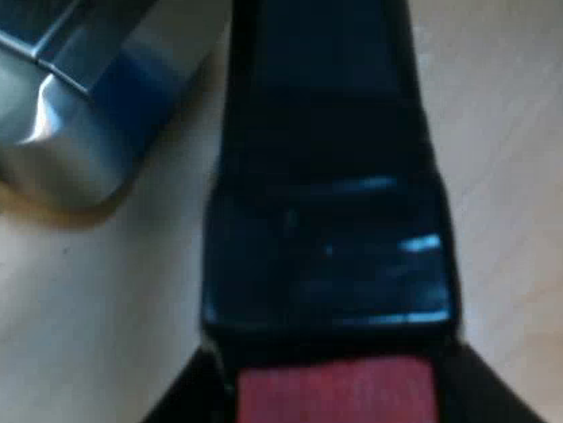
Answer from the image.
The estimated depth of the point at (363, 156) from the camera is 3.5 inches.
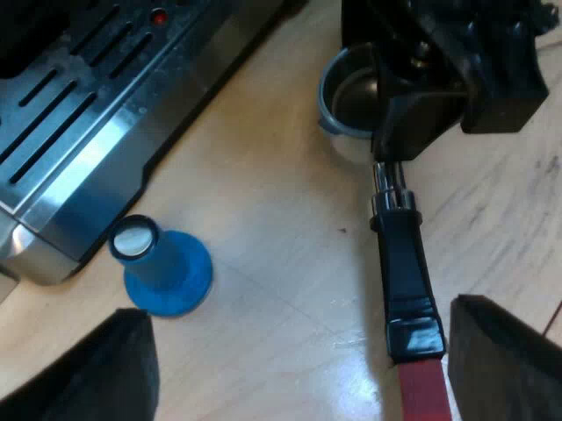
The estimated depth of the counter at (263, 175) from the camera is 13.4 inches.
